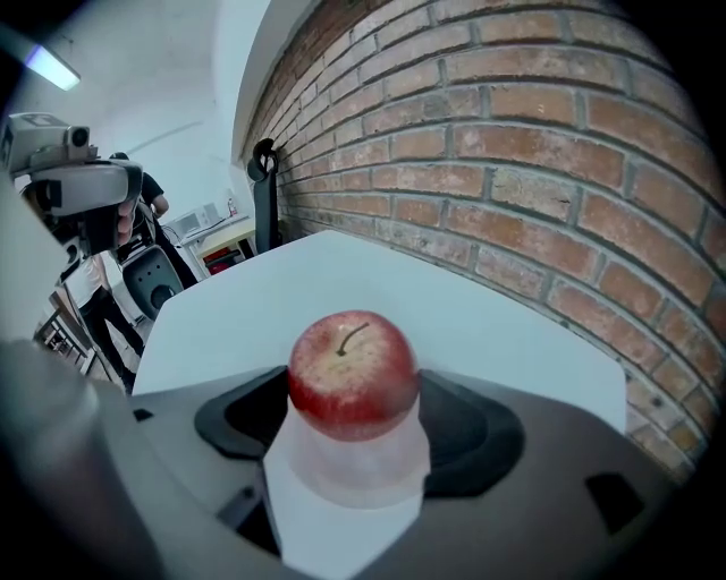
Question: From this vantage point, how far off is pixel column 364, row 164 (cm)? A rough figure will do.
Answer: It's about 34cm away.

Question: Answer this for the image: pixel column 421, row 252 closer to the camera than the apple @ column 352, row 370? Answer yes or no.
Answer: No

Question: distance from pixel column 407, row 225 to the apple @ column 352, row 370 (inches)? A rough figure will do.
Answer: Around 13in.

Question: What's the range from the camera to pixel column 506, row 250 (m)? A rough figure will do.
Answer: 0.20m.

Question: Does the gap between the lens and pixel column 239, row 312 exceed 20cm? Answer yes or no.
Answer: Yes

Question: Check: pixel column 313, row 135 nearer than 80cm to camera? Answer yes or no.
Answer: Yes

